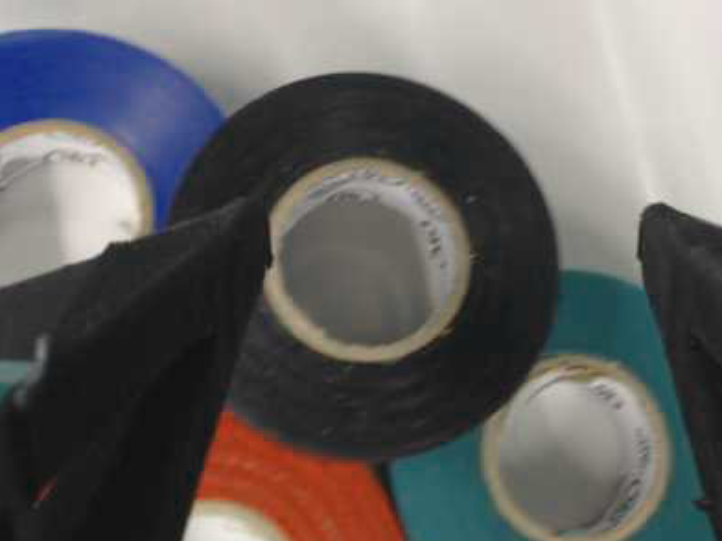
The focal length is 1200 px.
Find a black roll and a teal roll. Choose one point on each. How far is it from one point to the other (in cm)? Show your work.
Black roll: at (372, 271), depth: about 24.9 cm
Teal roll: at (584, 446), depth: about 24.5 cm
Gap across the image: about 5.6 cm
Depth gap = 24.9 - 24.5 = 0.4 cm
Straight-line distance = sqrt(gap across the image^2 + depth gap^2) = sqrt(5.6^2 + 0.4^2) = 5.6 cm
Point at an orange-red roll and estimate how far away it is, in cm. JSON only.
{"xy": [297, 508], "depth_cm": 21.5}
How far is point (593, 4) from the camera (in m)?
0.277
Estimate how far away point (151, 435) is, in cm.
12.5
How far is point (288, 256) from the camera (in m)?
0.240
